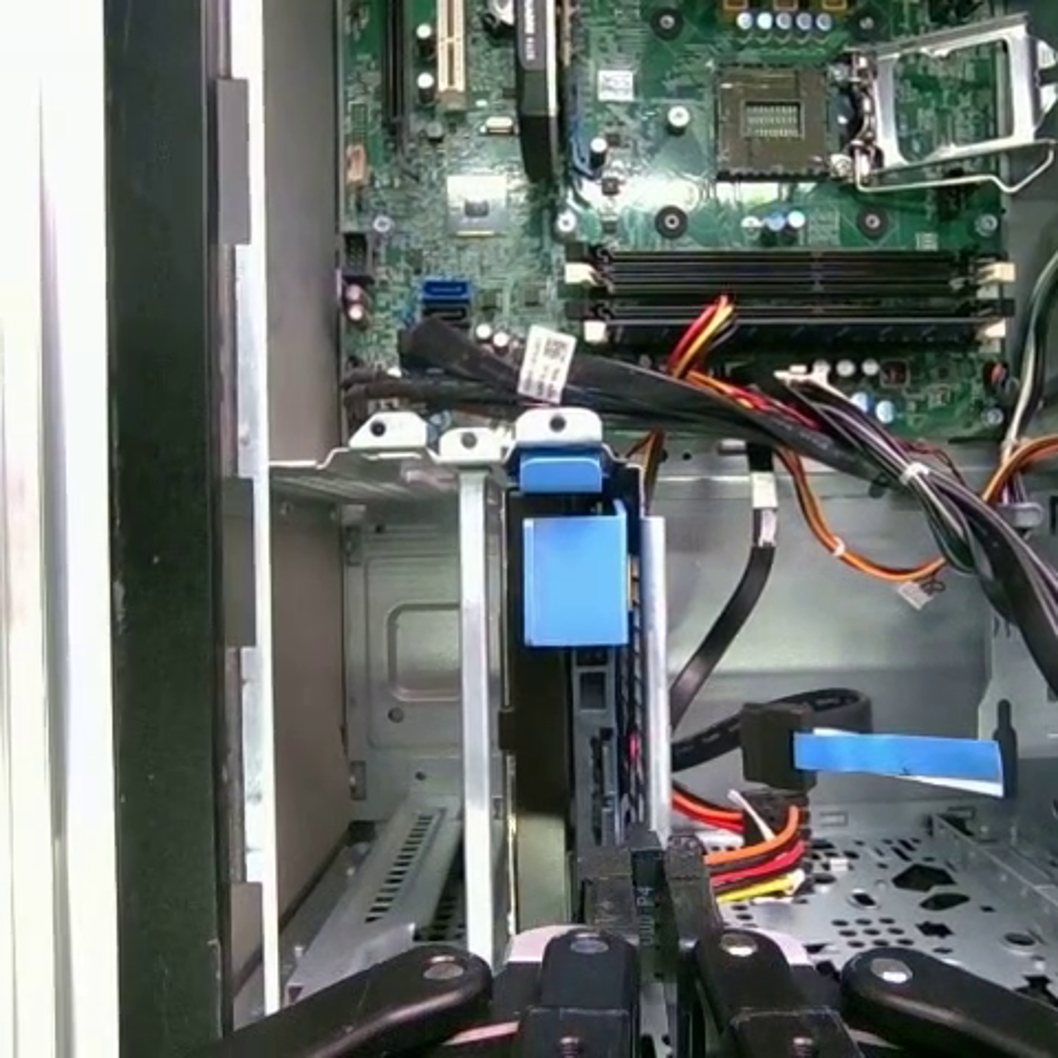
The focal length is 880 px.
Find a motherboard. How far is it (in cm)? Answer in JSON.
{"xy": [578, 166], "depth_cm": 30.4}
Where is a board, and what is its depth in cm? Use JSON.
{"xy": [441, 203], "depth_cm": 31.6}
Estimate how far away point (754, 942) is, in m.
0.111
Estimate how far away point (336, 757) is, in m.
0.302
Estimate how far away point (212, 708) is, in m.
0.158
